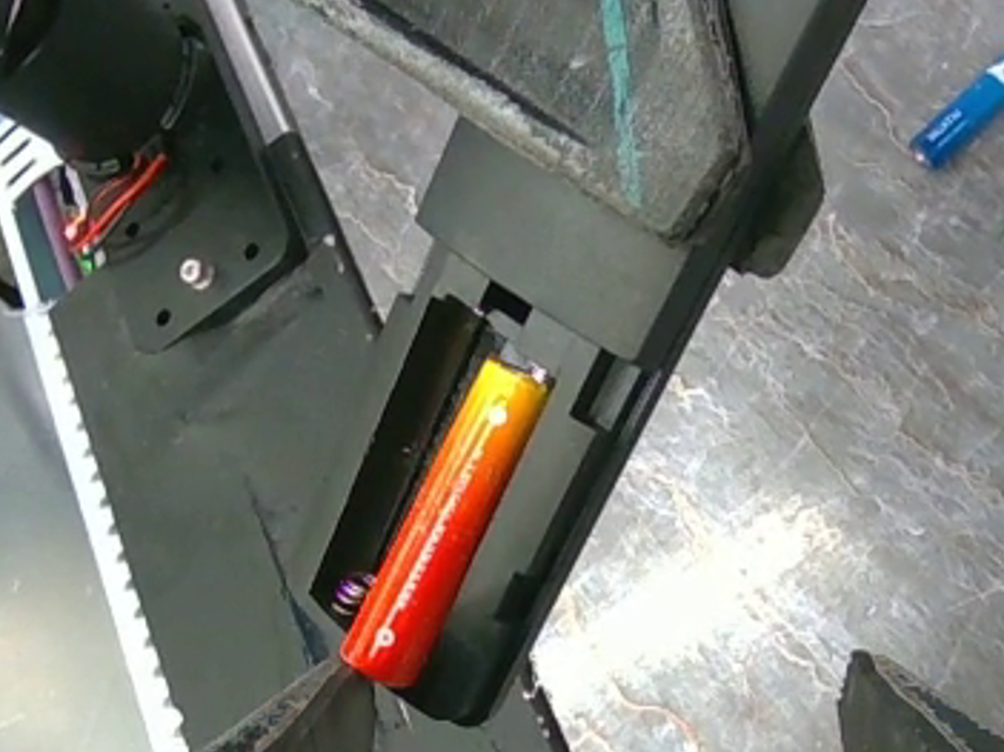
Q: Check the length of the orange-red battery near column 401, row 621.
A: Around 4.3 centimeters
Q: Find the depth of the orange-red battery near column 401, row 621.
A: Around 13.9 centimeters
